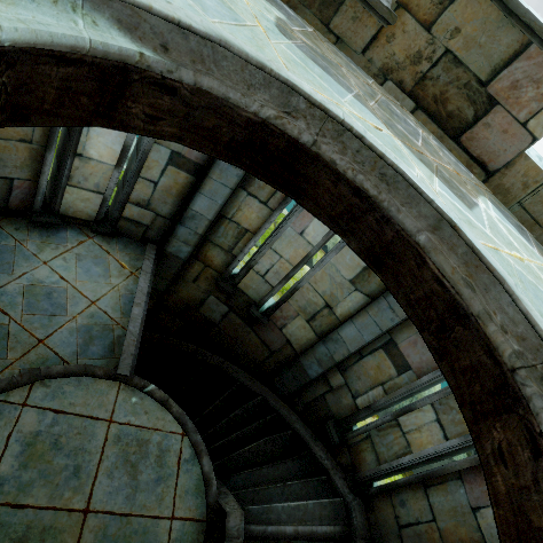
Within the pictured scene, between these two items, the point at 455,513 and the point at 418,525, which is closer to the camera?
the point at 455,513

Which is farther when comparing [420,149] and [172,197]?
[172,197]

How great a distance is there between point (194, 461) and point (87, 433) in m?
1.46

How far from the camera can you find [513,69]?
4.21 metres

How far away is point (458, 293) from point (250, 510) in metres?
4.32

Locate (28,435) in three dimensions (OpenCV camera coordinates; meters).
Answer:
(-2.81, 1.90, 4.16)

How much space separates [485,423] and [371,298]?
3.83 metres

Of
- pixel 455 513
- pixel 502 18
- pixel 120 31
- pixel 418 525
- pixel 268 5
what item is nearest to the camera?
pixel 120 31

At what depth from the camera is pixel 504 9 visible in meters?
4.06

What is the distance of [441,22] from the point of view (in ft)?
14.0

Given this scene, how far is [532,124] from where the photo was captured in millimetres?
4316

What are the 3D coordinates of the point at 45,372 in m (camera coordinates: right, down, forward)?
(-2.89, 1.30, 4.63)

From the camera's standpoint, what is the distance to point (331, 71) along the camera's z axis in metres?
3.52

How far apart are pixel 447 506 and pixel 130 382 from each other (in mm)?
4649

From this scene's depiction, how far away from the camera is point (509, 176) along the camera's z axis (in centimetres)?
458

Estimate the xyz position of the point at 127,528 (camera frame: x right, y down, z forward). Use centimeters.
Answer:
(-166, 298, 415)

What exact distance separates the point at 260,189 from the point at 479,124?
3.12m

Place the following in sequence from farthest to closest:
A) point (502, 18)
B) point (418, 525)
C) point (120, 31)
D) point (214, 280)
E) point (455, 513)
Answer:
point (214, 280) → point (418, 525) → point (455, 513) → point (502, 18) → point (120, 31)

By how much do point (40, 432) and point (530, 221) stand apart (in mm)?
6393

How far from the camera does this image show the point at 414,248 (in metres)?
2.66

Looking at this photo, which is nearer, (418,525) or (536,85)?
(536,85)

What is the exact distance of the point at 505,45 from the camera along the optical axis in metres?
4.17

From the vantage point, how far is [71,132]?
5010 mm
